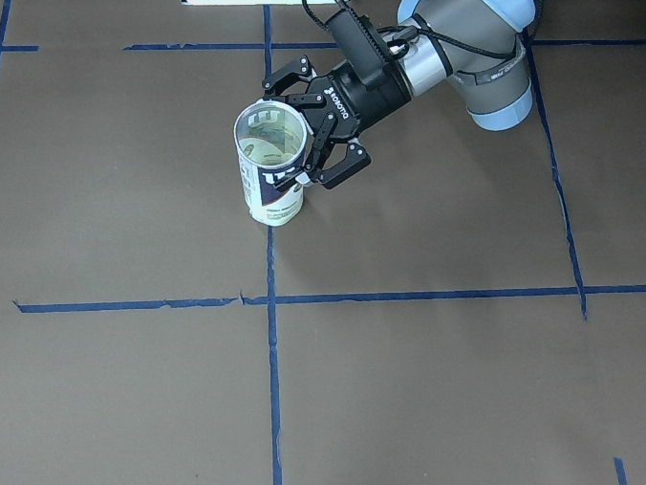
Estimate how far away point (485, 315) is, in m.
0.840
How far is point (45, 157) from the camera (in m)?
0.898
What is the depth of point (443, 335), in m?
0.823
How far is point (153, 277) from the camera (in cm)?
84.1
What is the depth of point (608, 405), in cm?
79.8
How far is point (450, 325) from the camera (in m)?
0.831
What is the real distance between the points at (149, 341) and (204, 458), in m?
0.156
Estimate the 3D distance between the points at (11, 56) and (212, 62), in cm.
29.2
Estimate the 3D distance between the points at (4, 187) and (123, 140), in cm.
16.8
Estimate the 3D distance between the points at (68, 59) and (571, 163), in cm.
74.2
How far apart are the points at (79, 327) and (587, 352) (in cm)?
62.8
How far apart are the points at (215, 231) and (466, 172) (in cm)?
35.6
